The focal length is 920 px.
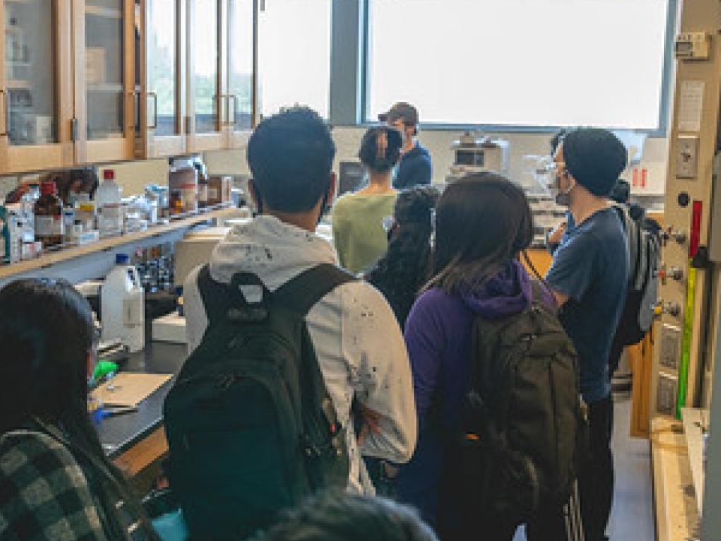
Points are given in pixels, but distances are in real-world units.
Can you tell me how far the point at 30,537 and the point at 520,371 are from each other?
109cm

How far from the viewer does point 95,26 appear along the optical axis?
2.59 meters

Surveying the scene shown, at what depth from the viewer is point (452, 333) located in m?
2.06

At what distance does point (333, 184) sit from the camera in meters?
1.75

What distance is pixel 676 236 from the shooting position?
12.5 feet

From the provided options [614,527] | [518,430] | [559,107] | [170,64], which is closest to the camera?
[518,430]

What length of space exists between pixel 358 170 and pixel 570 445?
406 cm

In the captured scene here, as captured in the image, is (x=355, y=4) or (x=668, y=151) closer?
(x=668, y=151)

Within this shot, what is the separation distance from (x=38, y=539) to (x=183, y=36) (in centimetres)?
225

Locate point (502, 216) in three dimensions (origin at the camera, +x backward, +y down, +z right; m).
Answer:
(-2.12, -0.12, 0.33)

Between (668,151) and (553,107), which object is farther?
(553,107)

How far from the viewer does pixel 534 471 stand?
2.00 metres

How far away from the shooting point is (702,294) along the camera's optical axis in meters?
3.68

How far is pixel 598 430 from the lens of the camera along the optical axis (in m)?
2.98

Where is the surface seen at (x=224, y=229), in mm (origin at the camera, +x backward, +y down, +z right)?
(-3890, -175, -578)

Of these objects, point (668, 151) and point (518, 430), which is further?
point (668, 151)

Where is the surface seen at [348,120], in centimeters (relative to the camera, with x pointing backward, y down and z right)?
(-647, -106, -9)

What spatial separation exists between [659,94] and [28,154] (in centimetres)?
474

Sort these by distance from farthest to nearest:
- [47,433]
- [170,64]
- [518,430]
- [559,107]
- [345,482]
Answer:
1. [559,107]
2. [170,64]
3. [518,430]
4. [345,482]
5. [47,433]

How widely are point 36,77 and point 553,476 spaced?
157cm

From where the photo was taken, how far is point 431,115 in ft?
21.2

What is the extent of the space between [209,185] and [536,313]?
6.94 ft

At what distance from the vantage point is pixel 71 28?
241 cm
